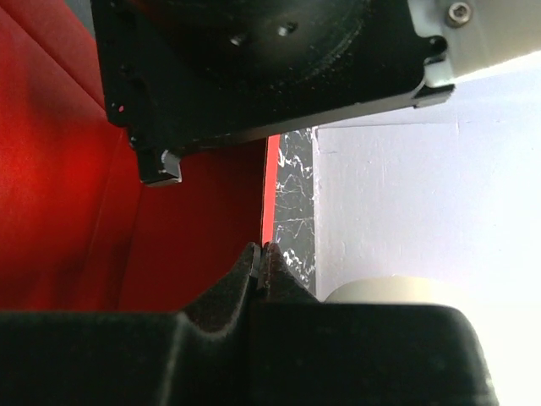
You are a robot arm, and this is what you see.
For the log: distance between the spot at pixel [337, 101] and the red card located at [23, 169]?
=> approx. 4.6 in
distance from camera to the red card located at [23, 169]?
=> approx. 5.3 in
Along the viewing direction, how far away is the spot at pixel [281, 30]?
=> approx. 2.7 in
In this photo, does the spot at pixel [527, 302] lie less than 10 in from the point the shot was taken from? (Y/N)
=> N
Which one's nearer, the spot at pixel [4, 161] or the spot at pixel [369, 283]?
=> the spot at pixel [4, 161]
Check if the spot at pixel [493, 367] is closer to camera than the spot at pixel [337, 101]. (Y/N)
=> N
Distance from camera to the spot at pixel [466, 148]: does it exceed 50 in? (Y/N)
=> N
